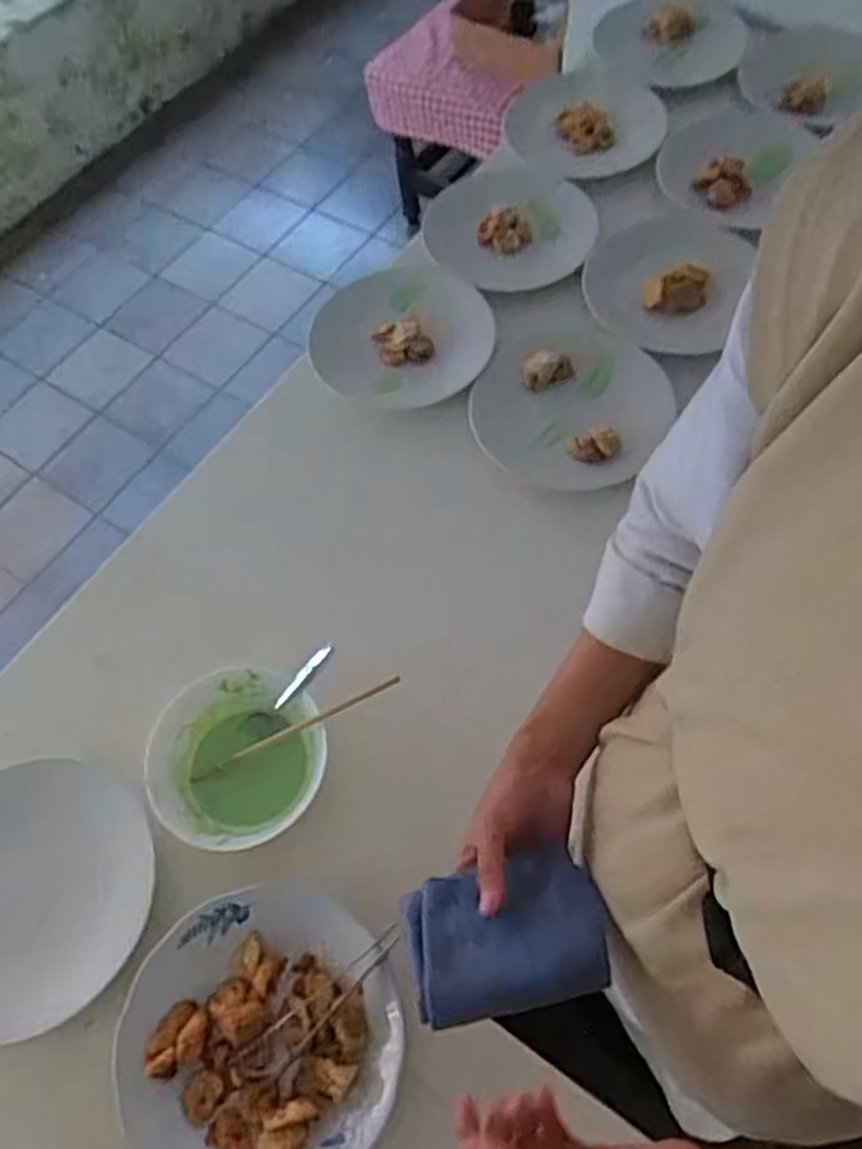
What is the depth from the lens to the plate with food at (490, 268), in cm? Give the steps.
Edges: (421, 228), (598, 228)
True size across the line of sight ≈ 21.0 cm
Apparent size = 598 − 421 = 177 px
Focal length ≈ 800 px
Distance = focal length × true size ÷ apparent size = 800 × 21.0 ÷ 177 = 94.9 cm
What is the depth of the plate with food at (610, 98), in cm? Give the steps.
Edges: (503, 124), (667, 124)
True size across the line of sight ≈ 21.2 cm
Apparent size = 667 − 503 = 164 px
Distance = focal length × true size ÷ apparent size = 800 × 21.2 ÷ 164 = 103.4 cm
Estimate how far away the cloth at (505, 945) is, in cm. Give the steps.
Edges: (410, 960), (605, 910)
True size across the line of sight ≈ 12.1 cm
Apparent size = √((605 − 410)² + (960 − 910)²) = 201 px
Distance = focal length × true size ÷ apparent size = 800 × 12.1 ÷ 201 = 48.2 cm
